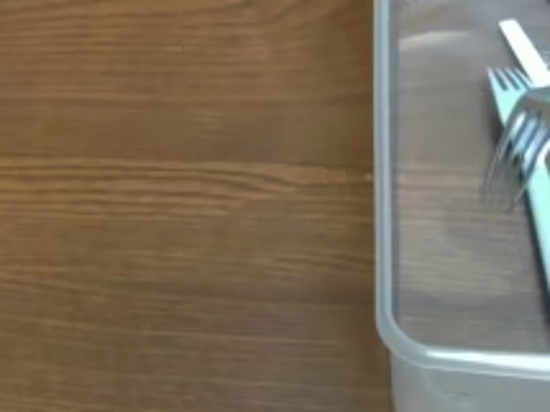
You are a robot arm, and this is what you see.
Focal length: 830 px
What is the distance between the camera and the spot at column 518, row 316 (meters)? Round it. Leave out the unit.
0.37
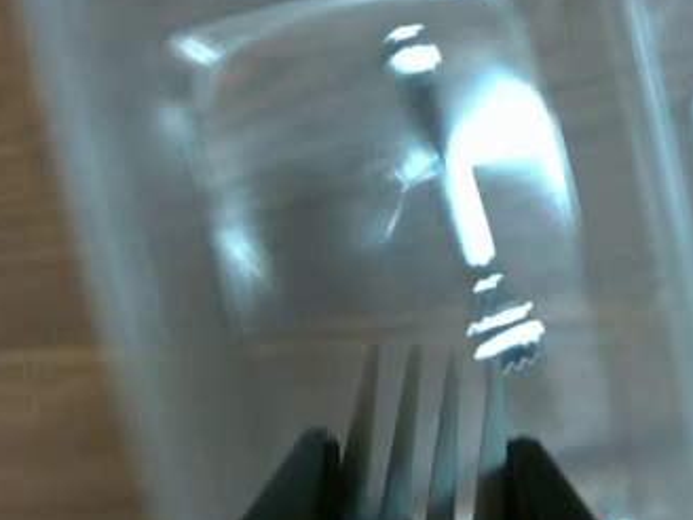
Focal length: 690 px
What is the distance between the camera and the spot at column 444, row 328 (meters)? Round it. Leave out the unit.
0.32
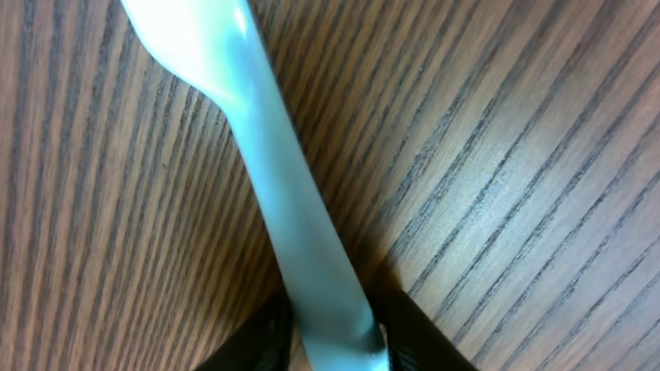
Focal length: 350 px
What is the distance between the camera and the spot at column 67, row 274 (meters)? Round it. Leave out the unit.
0.09
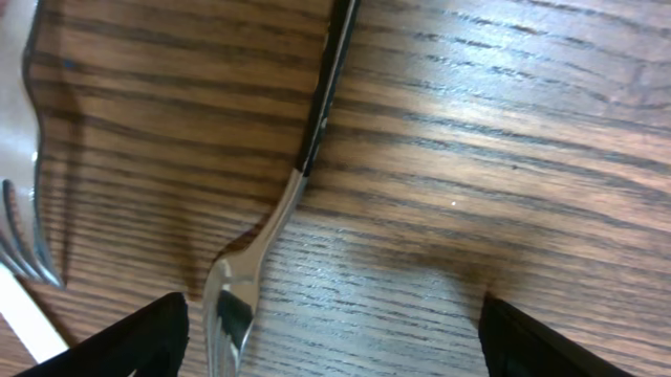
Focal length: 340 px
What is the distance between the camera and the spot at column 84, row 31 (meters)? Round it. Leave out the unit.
0.08
